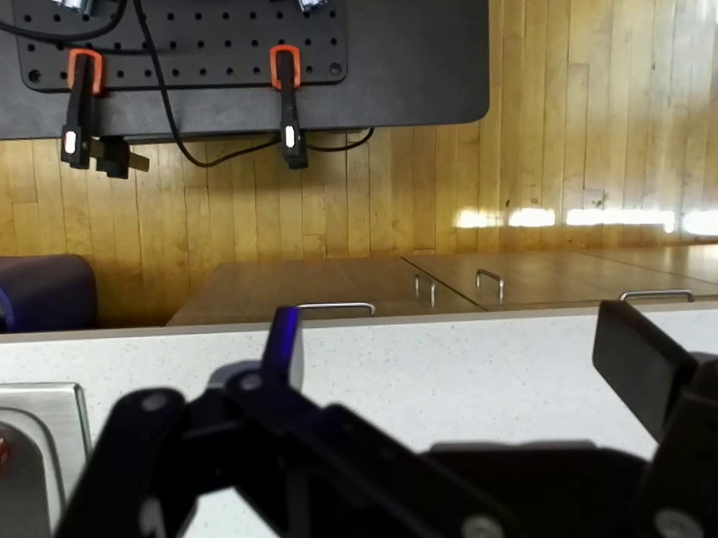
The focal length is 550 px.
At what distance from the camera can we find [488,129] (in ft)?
4.944

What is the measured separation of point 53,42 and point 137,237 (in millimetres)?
986

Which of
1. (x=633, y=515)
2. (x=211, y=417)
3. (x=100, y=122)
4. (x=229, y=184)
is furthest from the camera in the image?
(x=229, y=184)

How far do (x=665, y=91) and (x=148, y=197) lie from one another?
4.720 ft

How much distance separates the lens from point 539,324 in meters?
0.567

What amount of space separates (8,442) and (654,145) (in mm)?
1664

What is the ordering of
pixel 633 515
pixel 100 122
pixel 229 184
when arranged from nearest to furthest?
1. pixel 633 515
2. pixel 100 122
3. pixel 229 184

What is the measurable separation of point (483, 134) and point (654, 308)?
101.7 centimetres

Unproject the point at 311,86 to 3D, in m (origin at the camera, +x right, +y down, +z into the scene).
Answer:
(-0.045, -0.174, 0.522)

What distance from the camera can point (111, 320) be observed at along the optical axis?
1432 millimetres

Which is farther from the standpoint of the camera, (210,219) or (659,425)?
(210,219)

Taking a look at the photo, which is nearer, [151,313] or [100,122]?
[100,122]

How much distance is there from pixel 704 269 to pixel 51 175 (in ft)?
4.839

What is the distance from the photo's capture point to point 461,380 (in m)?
0.586

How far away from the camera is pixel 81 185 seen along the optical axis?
1.362 metres

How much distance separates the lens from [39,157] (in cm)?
133.8

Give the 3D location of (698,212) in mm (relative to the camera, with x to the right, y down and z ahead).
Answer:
(987, -164, 1627)

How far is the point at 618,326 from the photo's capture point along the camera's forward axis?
0.150 m

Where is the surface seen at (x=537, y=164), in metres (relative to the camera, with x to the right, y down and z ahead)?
(0.496, -0.291, 1.544)

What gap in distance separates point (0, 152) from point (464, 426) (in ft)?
4.288

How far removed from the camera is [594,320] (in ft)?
1.882

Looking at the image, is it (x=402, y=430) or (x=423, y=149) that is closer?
(x=402, y=430)

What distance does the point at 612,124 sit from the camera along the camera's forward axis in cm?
155.3
